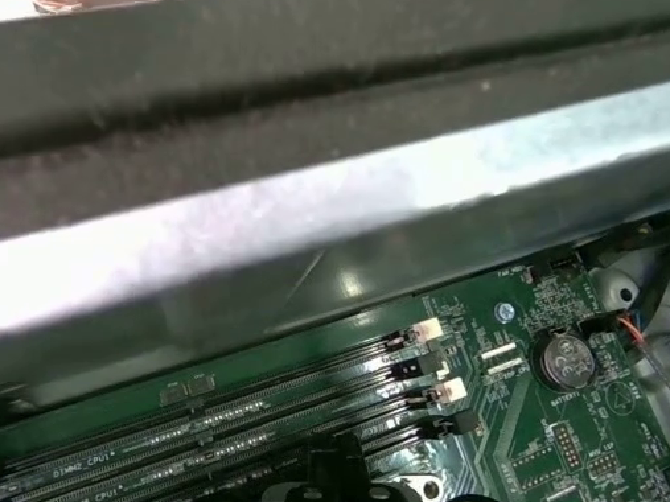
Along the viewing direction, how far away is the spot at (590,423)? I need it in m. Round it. Looks like 0.20 metres.
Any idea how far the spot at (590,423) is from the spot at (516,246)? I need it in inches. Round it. Approximately 3 inches.
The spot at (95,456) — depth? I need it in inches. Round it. The spot at (95,456) sits about 6 inches away.
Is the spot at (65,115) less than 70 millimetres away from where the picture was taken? yes
